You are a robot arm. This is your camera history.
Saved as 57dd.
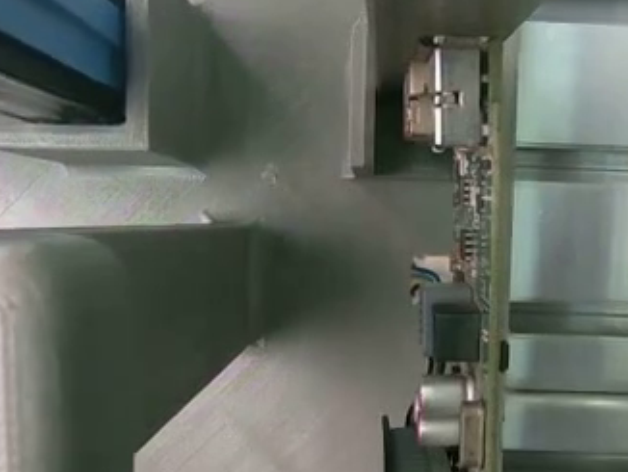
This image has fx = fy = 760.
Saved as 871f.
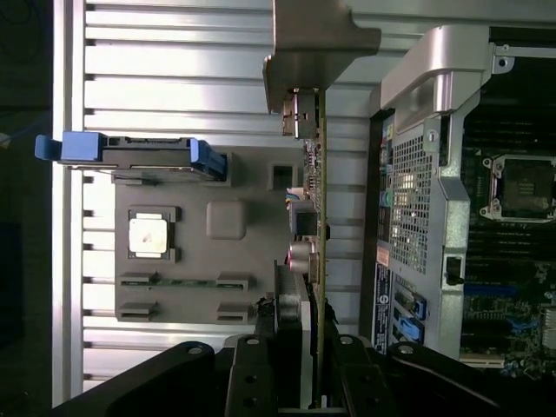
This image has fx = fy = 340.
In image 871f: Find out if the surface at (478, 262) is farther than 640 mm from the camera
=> No
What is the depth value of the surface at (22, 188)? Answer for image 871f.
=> 1270 mm
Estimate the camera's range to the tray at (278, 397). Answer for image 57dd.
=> 193 mm
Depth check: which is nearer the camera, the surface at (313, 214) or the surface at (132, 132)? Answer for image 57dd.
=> The surface at (132, 132)
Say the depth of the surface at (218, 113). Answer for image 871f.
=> 398 mm
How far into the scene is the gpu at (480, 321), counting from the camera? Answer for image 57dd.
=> 112 mm
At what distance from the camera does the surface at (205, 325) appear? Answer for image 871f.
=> 409 mm
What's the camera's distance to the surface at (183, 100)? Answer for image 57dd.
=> 173 mm
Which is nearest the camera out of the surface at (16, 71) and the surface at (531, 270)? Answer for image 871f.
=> The surface at (531, 270)
